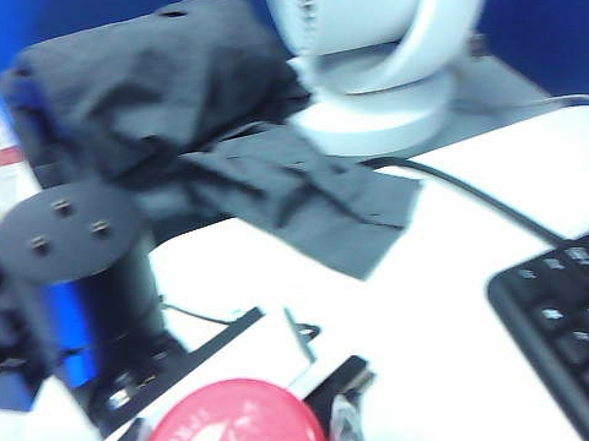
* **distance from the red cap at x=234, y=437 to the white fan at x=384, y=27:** 0.463 m
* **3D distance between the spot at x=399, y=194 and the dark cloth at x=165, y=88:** 0.209 m
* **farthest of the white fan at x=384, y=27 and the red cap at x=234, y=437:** the white fan
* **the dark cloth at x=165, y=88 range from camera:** 0.451 m
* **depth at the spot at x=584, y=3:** 0.546 m
